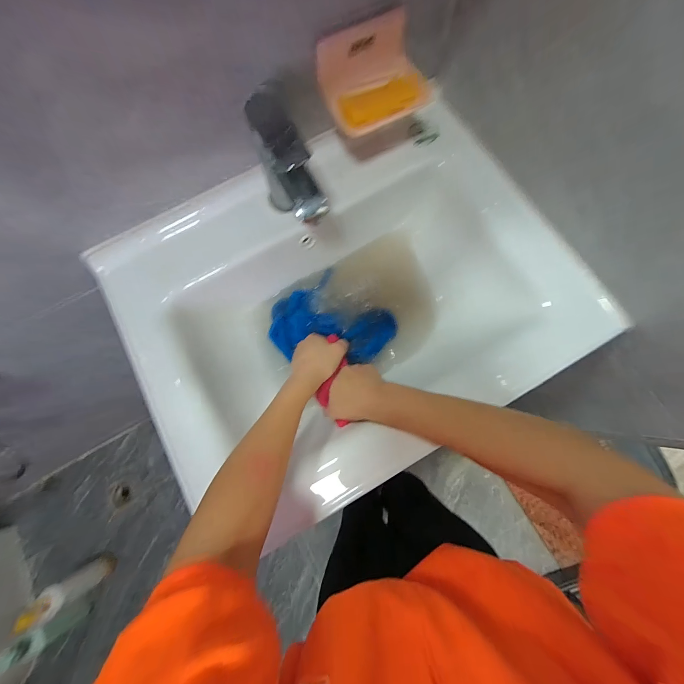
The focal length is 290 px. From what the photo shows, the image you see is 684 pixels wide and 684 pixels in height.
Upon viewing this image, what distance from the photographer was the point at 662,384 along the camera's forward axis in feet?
1.278

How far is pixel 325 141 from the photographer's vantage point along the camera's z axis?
17.53 inches

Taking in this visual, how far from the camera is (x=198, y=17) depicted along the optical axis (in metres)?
0.299

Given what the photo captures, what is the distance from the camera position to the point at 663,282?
326 mm

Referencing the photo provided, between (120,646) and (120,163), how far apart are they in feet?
1.496

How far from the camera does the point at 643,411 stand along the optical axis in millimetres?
439

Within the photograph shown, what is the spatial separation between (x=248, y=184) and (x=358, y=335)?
301 mm

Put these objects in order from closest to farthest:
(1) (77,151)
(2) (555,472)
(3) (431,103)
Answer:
1. (2) (555,472)
2. (1) (77,151)
3. (3) (431,103)

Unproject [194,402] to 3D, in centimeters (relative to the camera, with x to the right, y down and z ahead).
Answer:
(-21.2, 8.7, 41.8)

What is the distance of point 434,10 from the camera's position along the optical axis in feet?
1.301

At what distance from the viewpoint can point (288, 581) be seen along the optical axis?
1.033 metres

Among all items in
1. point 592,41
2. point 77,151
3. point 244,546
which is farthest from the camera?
point 77,151

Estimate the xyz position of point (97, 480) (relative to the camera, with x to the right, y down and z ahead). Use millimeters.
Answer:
(-988, 559, 1177)

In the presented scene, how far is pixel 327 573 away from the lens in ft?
1.782

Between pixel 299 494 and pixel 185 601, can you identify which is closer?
pixel 185 601

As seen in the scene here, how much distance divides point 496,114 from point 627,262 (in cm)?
26.2

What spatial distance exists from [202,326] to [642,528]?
0.501m

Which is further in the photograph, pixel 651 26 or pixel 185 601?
pixel 651 26

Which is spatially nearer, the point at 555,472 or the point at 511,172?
the point at 555,472

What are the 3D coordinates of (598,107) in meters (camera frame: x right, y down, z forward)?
(0.269, -0.245, 0.304)

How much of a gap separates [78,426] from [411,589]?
1173 millimetres

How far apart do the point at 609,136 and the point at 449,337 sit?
0.943 ft

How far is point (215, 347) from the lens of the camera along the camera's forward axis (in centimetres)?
46.4
